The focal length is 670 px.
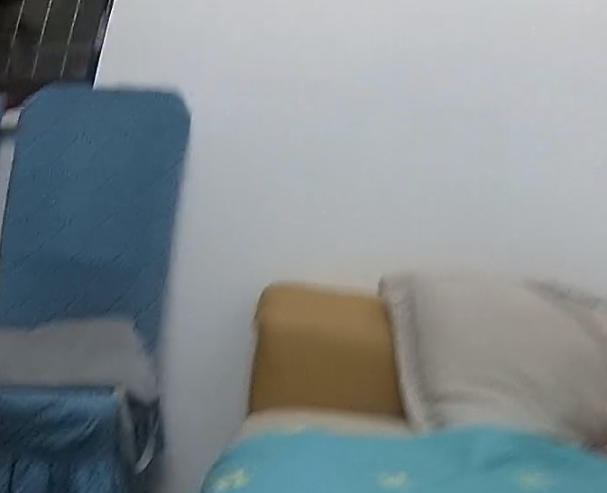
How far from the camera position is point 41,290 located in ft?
4.096

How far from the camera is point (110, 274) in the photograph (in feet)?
4.123

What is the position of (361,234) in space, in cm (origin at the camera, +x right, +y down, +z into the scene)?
(10.8, -2.2, 127.5)

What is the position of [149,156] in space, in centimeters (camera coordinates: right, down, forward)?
(-29.8, -18.2, 127.7)

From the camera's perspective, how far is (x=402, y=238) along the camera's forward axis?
1269mm

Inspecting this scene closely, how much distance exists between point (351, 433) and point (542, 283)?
0.466 meters

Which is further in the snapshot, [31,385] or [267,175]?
[267,175]

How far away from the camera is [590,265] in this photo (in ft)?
4.099

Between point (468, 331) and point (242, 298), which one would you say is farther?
point (242, 298)

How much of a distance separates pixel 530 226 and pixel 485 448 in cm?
52.5

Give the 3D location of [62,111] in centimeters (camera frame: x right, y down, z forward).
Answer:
(-47.9, -28.7, 126.9)

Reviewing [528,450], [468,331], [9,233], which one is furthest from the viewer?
[9,233]

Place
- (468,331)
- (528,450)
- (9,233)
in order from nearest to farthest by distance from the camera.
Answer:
(528,450)
(468,331)
(9,233)

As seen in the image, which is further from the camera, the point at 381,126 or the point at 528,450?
the point at 381,126

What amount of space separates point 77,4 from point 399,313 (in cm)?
99.9

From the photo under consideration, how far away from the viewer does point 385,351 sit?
111.3 cm

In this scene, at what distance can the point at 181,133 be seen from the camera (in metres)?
1.295

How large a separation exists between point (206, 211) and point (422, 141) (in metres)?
0.430

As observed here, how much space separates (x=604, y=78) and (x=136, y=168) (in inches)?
36.69

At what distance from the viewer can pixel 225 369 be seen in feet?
4.225

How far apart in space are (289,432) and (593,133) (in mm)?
842

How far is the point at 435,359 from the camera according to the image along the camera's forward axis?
3.460ft

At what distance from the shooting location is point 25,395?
880mm
